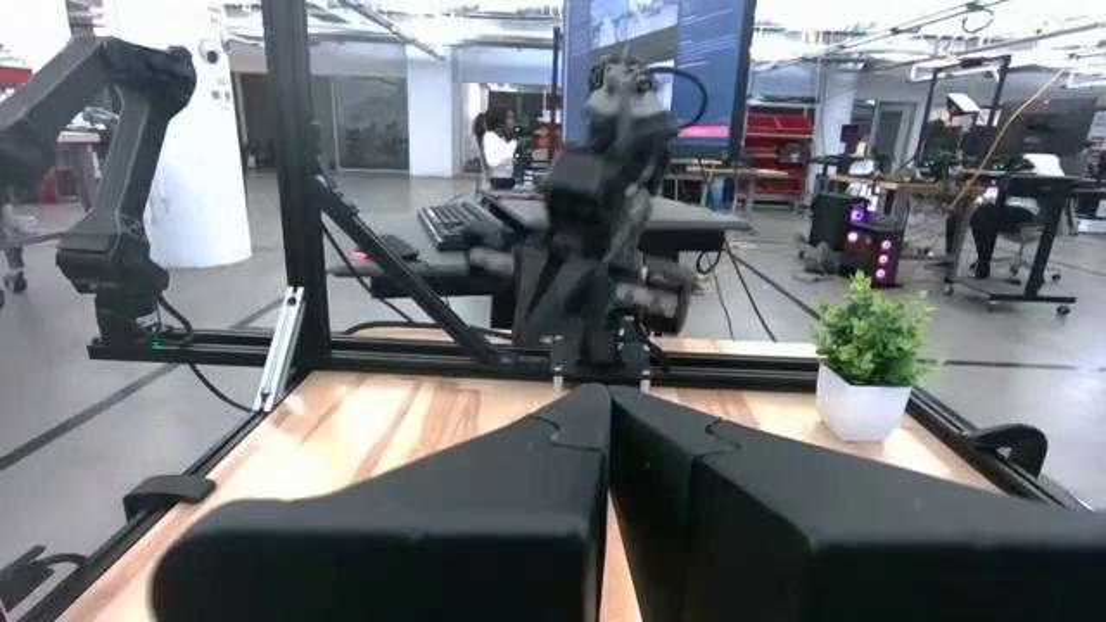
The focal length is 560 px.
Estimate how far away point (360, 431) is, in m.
0.569
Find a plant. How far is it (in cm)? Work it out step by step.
Location: (870, 337)
Opposite edges: (872, 384), (875, 292)
Apparent size = sqrt((875 - 872)**2 + (384 - 292)**2) = 92 px
True size ~ 9.2 cm
Distance from the camera = focal length * true size / apparent size = 560 * 9.2 / 92 = 56.0 cm
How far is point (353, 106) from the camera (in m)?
4.415
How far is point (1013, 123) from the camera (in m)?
3.508
